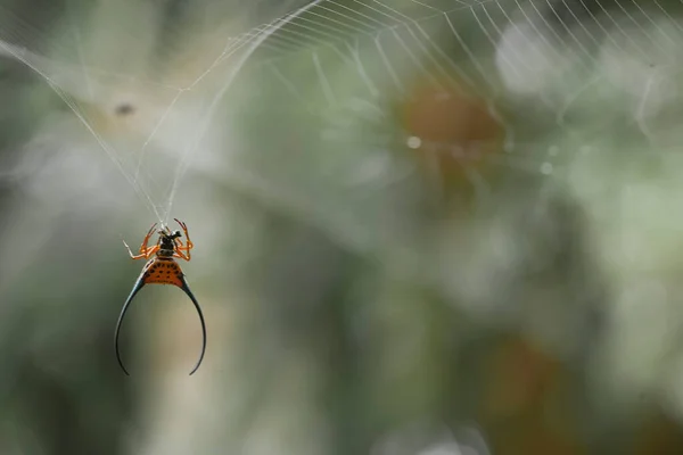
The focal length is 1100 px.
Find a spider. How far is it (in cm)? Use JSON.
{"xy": [163, 274], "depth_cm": 21.7}
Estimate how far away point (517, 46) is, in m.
0.282
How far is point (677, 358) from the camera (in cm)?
27.0
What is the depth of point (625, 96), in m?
0.273
